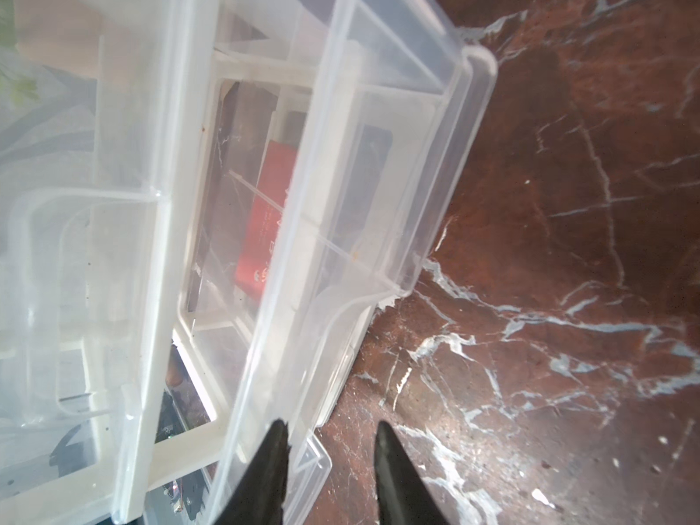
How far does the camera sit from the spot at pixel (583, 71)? The z-distance from the camera to the spot at pixel (583, 71) is 13.8 centimeters.
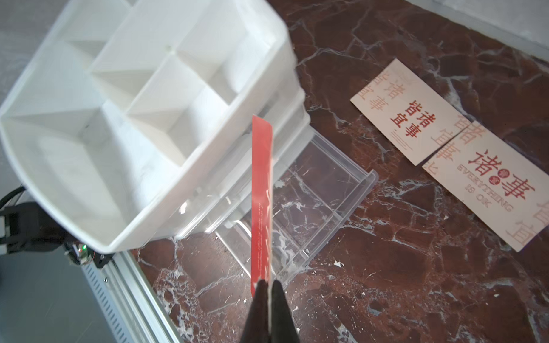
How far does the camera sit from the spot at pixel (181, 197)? The z-distance from the camera to the spot at pixel (181, 197) is 18.3 centimeters.
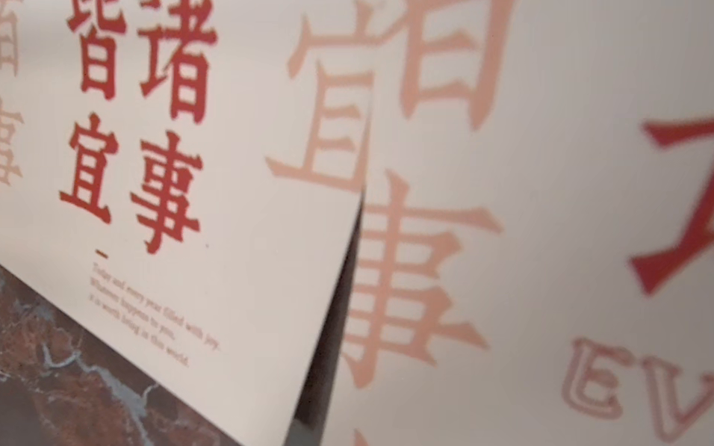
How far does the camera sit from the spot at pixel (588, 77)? The z-distance from the camera to the spot at pixel (588, 77) is 6.5 centimeters.
